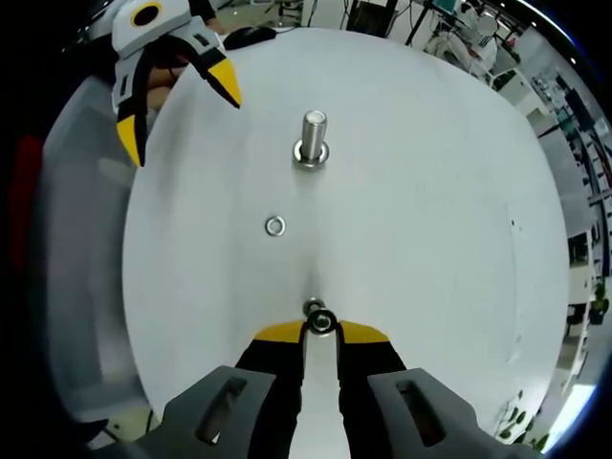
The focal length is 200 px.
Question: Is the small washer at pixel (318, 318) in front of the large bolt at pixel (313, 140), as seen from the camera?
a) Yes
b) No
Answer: a

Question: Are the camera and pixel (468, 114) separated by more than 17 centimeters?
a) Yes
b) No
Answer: a

